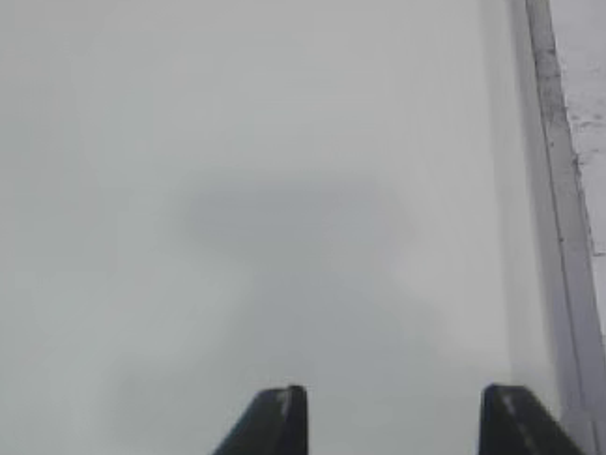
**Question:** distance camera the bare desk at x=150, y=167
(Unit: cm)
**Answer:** Around 41.7 cm.

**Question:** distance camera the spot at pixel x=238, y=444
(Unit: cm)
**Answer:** Around 10.0 cm.

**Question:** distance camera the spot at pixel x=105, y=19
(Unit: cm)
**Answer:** Around 49.0 cm.

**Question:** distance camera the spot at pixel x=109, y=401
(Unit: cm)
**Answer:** Around 34.5 cm.

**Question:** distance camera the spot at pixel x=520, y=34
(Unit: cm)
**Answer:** Around 43.0 cm.

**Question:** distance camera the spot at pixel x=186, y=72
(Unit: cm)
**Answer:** Around 45.4 cm.

